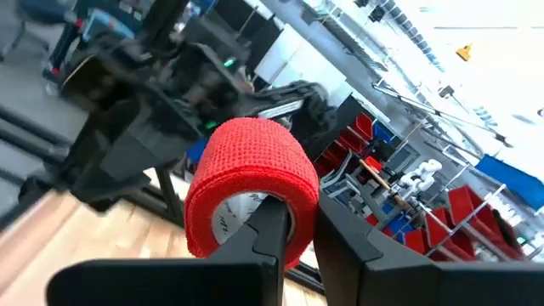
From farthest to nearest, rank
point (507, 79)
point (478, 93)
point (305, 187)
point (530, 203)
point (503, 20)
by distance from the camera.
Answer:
point (478, 93) > point (507, 79) > point (503, 20) > point (530, 203) > point (305, 187)

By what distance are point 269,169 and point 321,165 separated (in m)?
4.78

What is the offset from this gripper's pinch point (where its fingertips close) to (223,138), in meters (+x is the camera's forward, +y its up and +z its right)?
(0.003, 0.025, -0.031)

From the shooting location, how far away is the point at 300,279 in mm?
750

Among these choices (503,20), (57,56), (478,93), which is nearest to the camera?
(57,56)

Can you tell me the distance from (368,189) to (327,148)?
1046mm

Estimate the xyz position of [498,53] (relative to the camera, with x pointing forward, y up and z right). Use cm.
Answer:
(333.3, 125.1, 276.1)

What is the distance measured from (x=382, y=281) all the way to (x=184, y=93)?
0.21 meters

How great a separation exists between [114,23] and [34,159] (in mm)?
1821

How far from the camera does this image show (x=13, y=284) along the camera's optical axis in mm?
346

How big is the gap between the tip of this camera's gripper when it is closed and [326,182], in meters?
3.69

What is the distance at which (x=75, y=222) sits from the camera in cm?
46.7

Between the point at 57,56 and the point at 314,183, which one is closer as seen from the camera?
the point at 314,183

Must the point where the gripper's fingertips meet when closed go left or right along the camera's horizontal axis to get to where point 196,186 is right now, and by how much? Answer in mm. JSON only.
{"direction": "left", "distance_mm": 36}

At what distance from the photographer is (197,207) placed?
9.2 cm

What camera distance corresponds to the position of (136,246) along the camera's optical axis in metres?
0.51

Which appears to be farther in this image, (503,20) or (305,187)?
(503,20)

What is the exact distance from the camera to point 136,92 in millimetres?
233

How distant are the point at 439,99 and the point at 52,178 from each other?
210.19 inches

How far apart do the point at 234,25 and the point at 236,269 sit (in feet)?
14.81

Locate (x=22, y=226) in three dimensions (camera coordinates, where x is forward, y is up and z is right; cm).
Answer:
(40.7, -10.7, -37.6)

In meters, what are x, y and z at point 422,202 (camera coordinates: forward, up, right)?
(3.165, -0.554, 1.732)

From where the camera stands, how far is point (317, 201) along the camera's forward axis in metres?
0.09

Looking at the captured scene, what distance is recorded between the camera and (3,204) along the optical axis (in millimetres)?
438

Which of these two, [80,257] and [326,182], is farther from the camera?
[326,182]

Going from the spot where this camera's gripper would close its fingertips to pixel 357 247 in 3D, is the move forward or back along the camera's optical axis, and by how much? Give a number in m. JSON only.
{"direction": "back", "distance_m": 0.046}

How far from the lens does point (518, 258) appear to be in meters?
2.91
